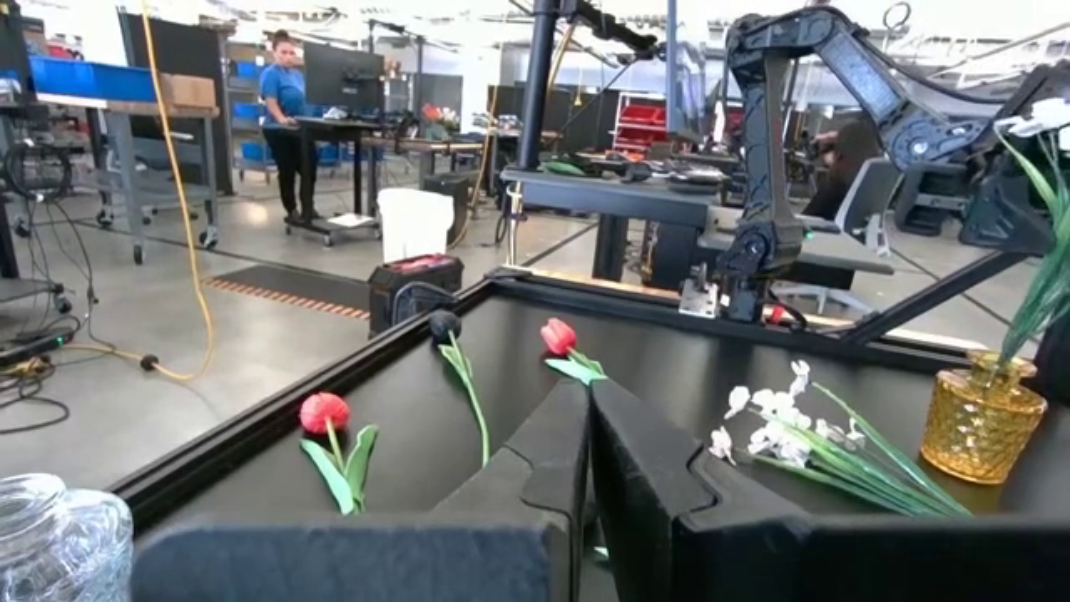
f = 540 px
Seen from the camera, the red tulip at 325,407 lies at a depth of 42 centimetres.
Seen from the camera, the dark tulip at 443,320 lies at a depth of 61 centimetres.
Seen from the camera, the vase at 987,412 lies at a depth of 43 centimetres.
